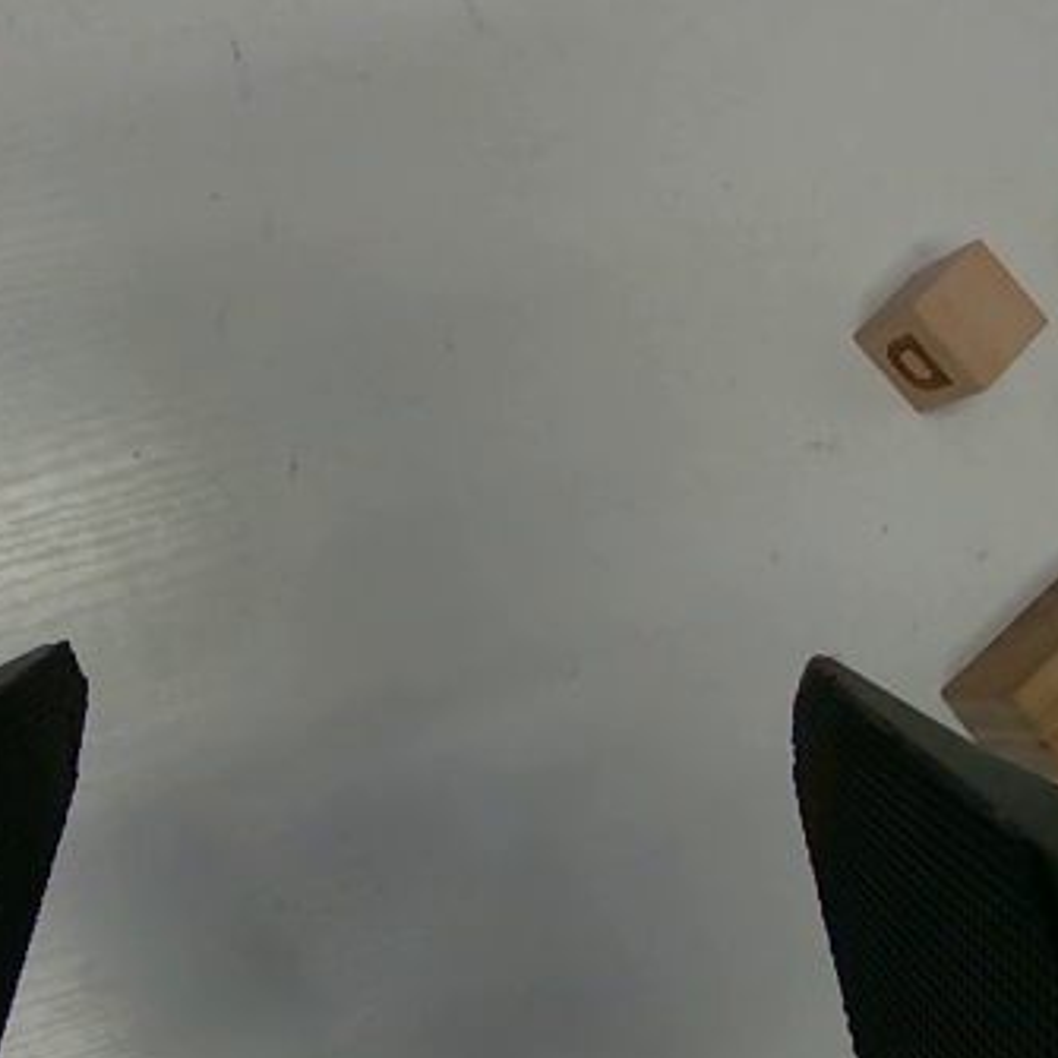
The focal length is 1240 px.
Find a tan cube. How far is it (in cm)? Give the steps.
Location: (964, 317)
Edges: (895, 386), (1009, 272)
Span in pixels = √((1009 − 895)² + (386 − 272)²) = 161 px
Actual span ≈ 4.1 cm
Depth = focal length × actual span / span in pixels = 1240 × 4.1 / 161 = 31.6 cm
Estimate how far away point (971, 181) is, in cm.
36.0
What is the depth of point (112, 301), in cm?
29.8
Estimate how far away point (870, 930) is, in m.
0.118
